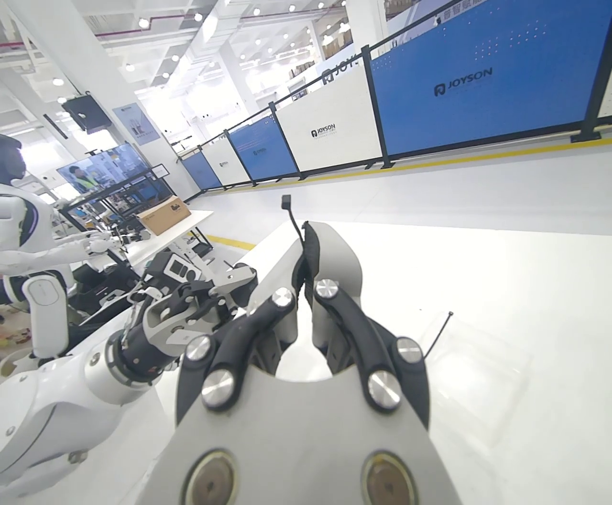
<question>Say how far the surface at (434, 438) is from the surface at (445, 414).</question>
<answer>0.03 m</answer>
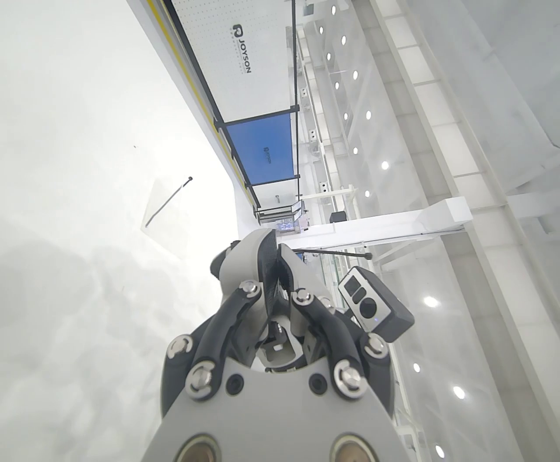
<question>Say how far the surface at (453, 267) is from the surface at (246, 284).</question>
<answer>4.37 m</answer>
